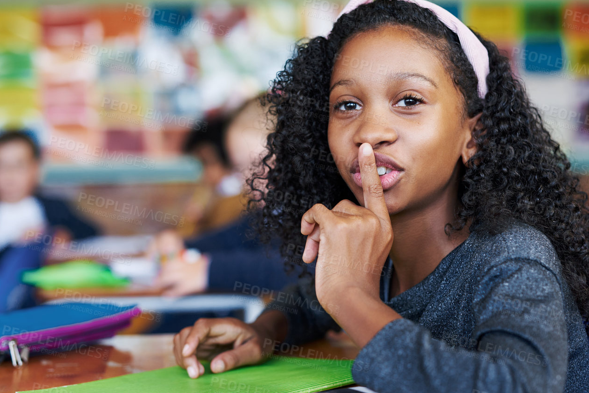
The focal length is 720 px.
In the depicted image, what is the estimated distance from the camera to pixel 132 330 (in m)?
2.76

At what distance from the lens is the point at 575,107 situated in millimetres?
4878

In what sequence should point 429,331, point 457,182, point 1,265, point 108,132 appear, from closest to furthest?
point 429,331 → point 457,182 → point 1,265 → point 108,132

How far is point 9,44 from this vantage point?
4.72m

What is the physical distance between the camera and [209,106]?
4828mm

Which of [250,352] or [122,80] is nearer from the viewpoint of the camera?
[250,352]

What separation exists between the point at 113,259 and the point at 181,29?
98.5 inches

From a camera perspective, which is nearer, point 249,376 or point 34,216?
point 249,376

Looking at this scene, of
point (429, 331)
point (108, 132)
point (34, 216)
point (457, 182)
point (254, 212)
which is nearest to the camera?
point (429, 331)

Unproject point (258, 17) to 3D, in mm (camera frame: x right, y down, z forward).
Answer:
(-236, -1179, 4798)

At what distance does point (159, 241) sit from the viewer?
2.81m

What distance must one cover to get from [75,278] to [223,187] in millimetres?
1361

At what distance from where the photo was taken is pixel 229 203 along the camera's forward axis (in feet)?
11.0

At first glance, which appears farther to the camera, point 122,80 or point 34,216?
point 122,80

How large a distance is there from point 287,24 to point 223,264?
276 centimetres

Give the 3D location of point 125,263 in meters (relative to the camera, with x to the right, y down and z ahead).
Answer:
(-0.58, 0.23, 2.50)

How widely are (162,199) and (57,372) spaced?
3691 millimetres

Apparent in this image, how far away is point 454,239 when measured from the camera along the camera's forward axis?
48.8 inches

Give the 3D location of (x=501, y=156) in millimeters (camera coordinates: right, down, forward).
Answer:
(355, -68, 1234)

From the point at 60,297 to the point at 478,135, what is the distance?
1.40 m

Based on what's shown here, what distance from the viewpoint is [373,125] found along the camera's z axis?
1137 millimetres

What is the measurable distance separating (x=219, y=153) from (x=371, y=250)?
300cm

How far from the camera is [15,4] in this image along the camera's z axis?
469 cm
